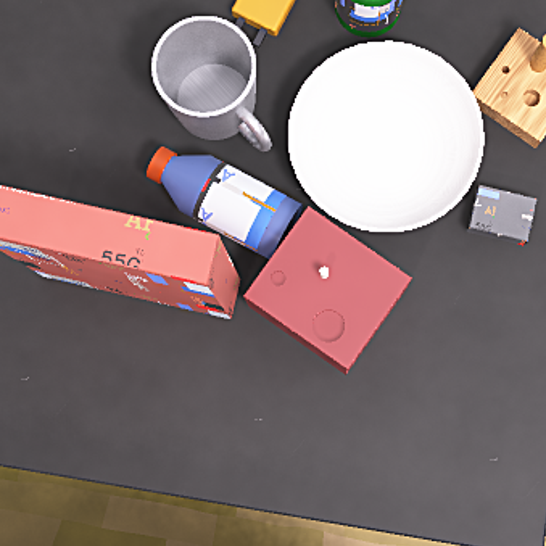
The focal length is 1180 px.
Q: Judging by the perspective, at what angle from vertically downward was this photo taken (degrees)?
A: 9°
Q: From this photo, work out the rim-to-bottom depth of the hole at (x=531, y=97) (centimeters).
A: 1.2 cm
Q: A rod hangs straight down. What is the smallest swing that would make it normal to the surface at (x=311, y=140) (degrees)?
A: 47°
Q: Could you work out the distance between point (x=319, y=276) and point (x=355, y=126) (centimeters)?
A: 16.5 cm
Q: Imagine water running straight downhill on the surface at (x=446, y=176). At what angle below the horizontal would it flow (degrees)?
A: 45°
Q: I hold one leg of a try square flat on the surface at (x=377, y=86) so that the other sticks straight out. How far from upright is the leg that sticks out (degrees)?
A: 38°
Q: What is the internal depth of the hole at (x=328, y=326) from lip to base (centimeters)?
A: 0.4 cm
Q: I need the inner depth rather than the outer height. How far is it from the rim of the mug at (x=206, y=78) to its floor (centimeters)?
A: 9.4 cm
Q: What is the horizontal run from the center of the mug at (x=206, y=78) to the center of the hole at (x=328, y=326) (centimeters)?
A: 23.3 cm
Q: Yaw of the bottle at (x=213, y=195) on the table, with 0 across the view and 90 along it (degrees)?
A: 29°
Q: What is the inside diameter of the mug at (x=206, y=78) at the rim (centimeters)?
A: 7.8 cm
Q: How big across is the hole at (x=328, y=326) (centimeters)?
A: 2.6 cm
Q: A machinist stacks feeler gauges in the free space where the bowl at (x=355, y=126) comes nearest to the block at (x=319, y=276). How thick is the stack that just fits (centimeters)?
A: 0.8 cm
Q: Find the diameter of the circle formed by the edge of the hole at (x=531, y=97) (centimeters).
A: 1.6 cm
